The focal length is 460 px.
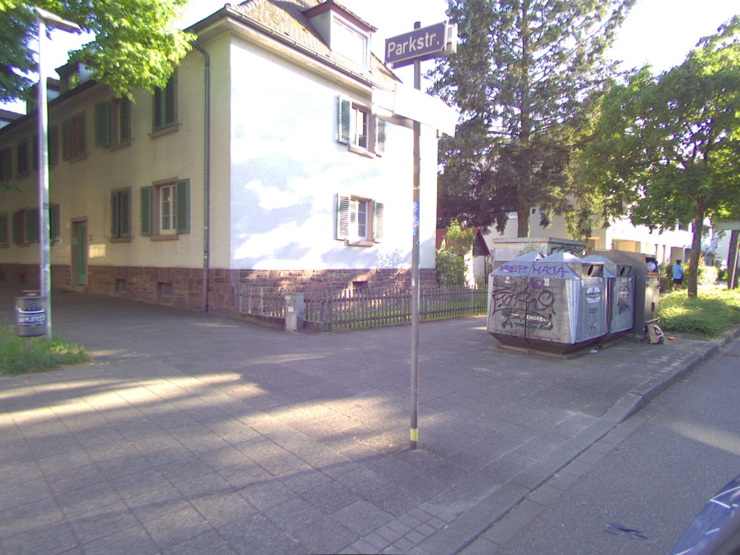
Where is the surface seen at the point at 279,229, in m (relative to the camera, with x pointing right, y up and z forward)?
(-2.36, 1.20, 11.82)

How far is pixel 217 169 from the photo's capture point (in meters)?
10.9

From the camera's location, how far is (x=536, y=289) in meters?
7.48

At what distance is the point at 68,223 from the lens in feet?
52.4

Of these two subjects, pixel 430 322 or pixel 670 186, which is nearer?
pixel 430 322

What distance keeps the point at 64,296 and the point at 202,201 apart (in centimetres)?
591

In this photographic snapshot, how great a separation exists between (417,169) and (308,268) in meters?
9.27

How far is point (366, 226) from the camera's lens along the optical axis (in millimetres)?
15096

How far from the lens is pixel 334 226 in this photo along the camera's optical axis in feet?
44.3

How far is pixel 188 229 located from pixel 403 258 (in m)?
7.70

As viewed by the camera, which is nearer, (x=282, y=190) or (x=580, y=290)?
(x=580, y=290)

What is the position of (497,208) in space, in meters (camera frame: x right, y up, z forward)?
(8.03, 4.20, 29.13)

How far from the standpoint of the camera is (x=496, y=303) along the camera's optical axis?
795 cm

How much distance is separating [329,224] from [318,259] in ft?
3.54

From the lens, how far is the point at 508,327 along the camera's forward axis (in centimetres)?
781

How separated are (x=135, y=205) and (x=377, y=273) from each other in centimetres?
764

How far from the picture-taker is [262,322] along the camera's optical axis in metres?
9.86

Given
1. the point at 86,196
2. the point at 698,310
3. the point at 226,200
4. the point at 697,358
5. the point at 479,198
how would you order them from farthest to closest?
the point at 479,198 > the point at 86,196 > the point at 698,310 > the point at 226,200 > the point at 697,358

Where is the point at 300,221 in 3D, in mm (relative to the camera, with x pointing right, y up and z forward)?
(-1888, 1452, 12405)

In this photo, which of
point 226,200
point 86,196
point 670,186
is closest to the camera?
point 226,200

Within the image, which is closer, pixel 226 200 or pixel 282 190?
pixel 226 200

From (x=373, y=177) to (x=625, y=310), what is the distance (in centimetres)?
873

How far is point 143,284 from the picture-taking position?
13008 millimetres
